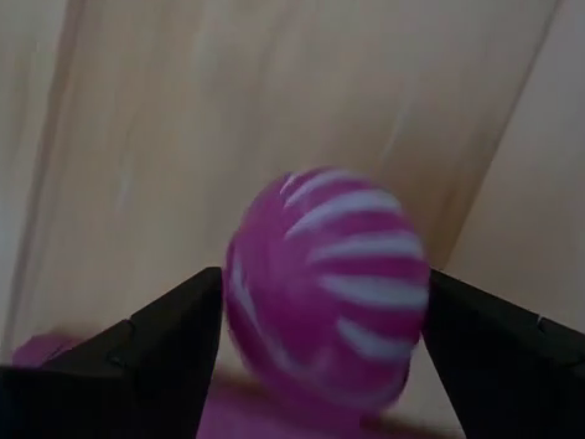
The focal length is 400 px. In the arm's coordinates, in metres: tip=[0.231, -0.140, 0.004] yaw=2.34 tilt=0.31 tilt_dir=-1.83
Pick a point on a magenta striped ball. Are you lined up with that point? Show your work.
Magenta striped ball: pixel (325, 279)
Where the gripper would land: (320, 289)
Gap right in the image ~ 0.003 m
Gap up in the image ~ 0.010 m
Image right, in the arm's axes = (cos(yaw), sin(yaw)) = (cos(2.34), sin(2.34)) = (-0.696, 0.718)
Image up, in the arm's axes = (-sin(yaw), cos(yaw)) = (-0.718, -0.696)
Move = gap right * image right + gap up * image up = 0.003 * (-0.696, 0.718) + 0.010 * (-0.718, -0.696) = (-0.009, -0.005) m
Goal = tip + move = (0.231, -0.140) + (-0.009, -0.005) = (0.222, -0.145) m
Length of the move = sqrt((-0.009)**2 + (-0.005)**2) = 0.010 m
Lined up (within 0.02 m)? 0.010 < 0.02, so yes
